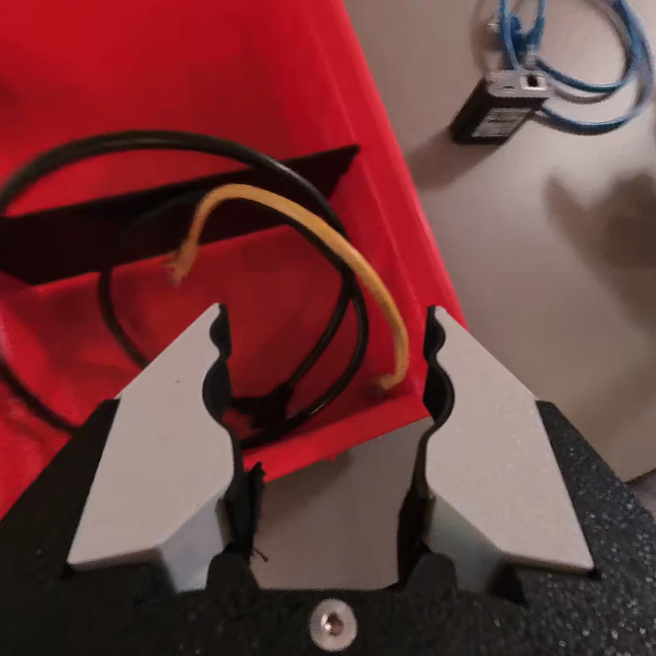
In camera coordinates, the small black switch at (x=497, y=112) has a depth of 29.6 centimetres.
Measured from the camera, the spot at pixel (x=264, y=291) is 27.2 centimetres away.
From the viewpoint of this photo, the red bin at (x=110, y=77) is 27.4 centimetres away.
